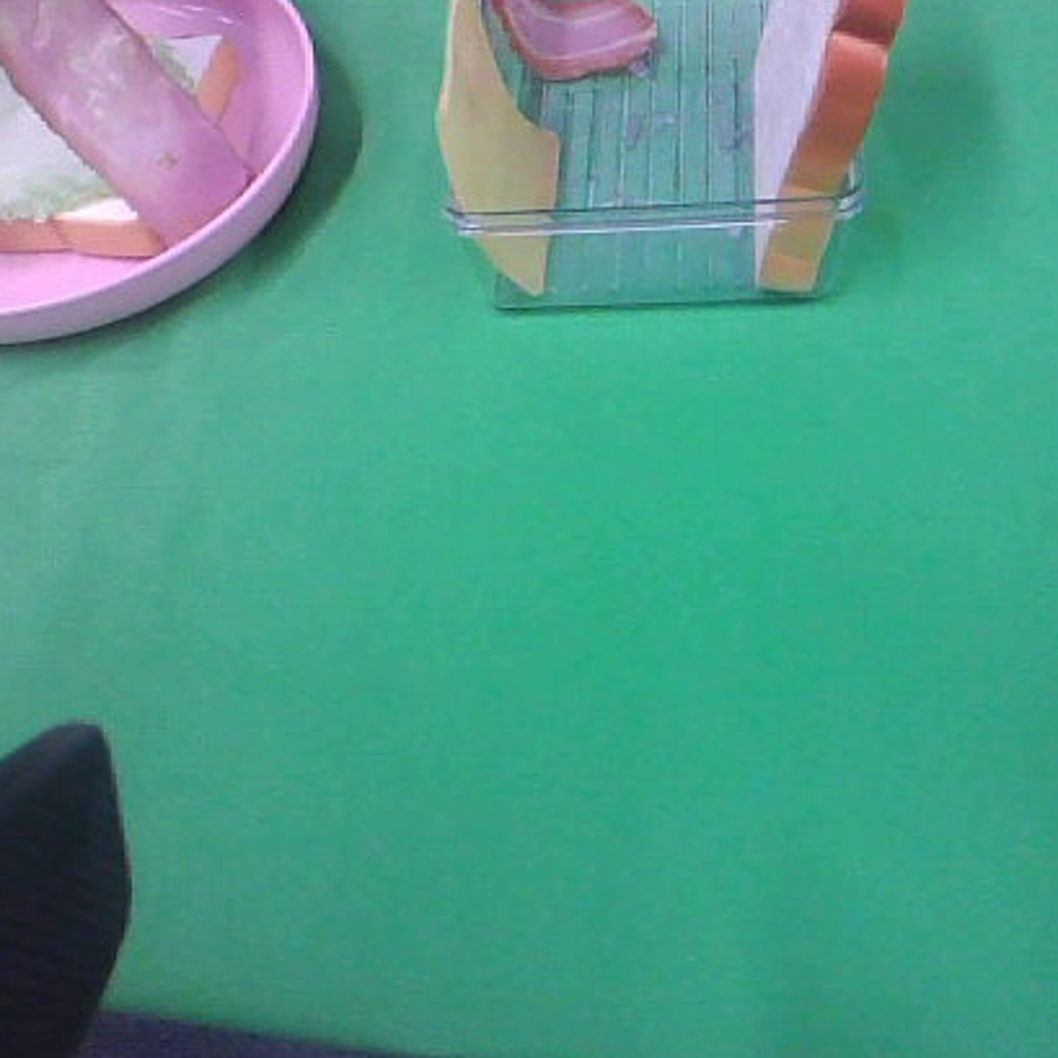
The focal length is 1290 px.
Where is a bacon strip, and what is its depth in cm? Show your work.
Location: (68, 53)
Edges: (26, 100), (123, 21)
Span in pixels = sqrt((123 - 26)^2 + (100 - 21)^2) = 125 px
True span: about 4.0 cm
Depth = focal length * true span / span in pixels = 1290 * 4.0 / 125 = 41.3 cm
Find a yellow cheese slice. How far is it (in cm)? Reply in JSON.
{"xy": [500, 156], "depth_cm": 43.4}
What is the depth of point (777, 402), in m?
0.41
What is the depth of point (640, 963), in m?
0.32
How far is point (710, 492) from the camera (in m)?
0.39
